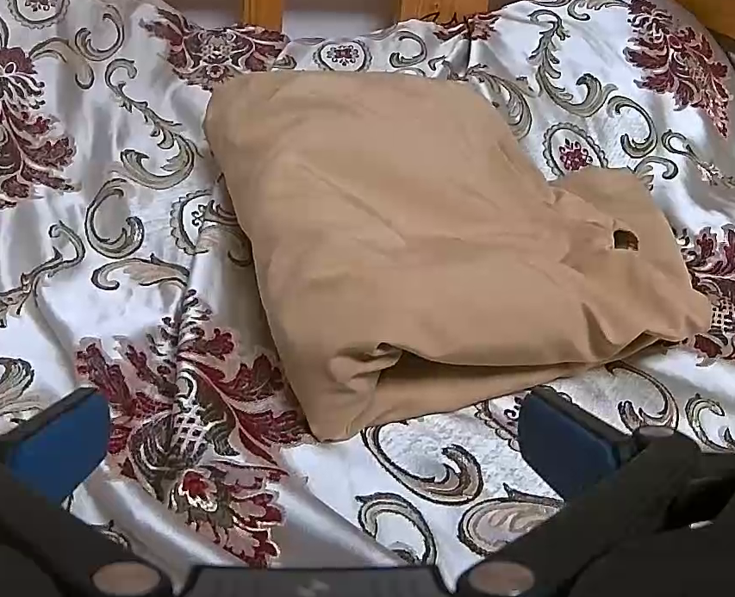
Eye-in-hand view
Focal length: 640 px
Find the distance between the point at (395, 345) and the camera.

27.9 cm

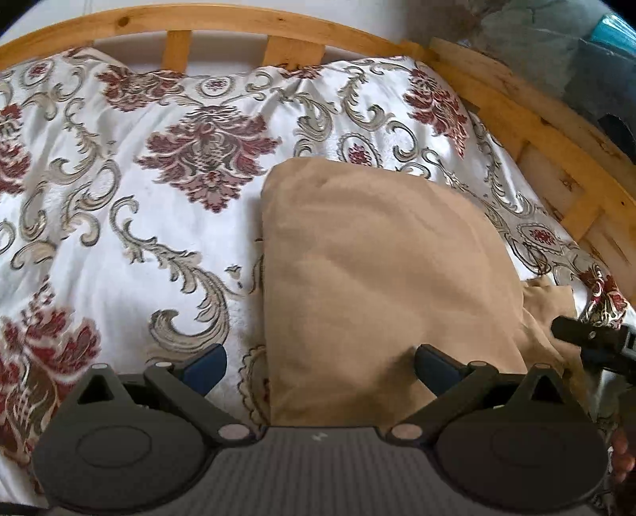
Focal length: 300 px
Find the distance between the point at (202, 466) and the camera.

4.6 cm

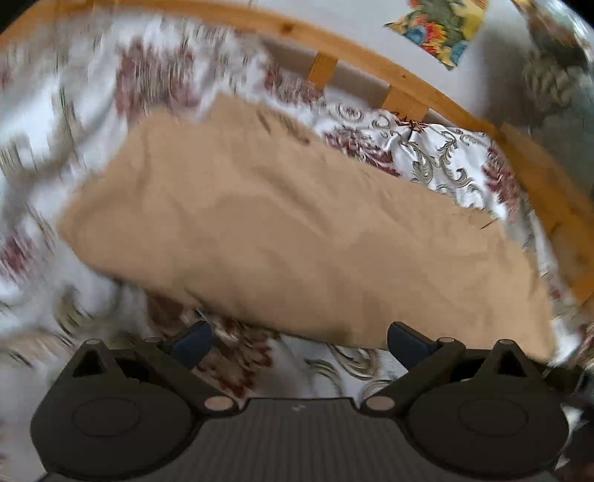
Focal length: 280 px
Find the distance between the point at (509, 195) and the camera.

45.6 cm

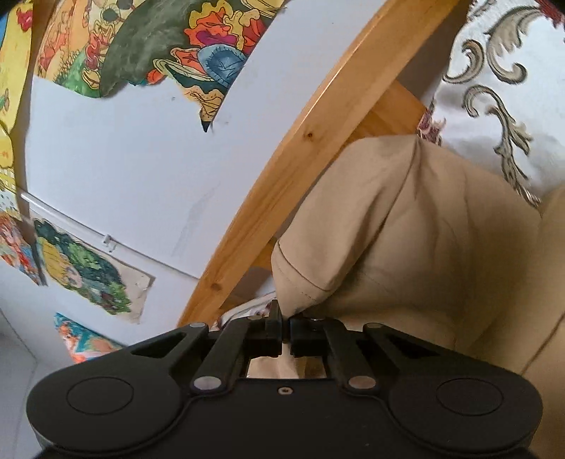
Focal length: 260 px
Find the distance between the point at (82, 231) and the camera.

43.1 cm

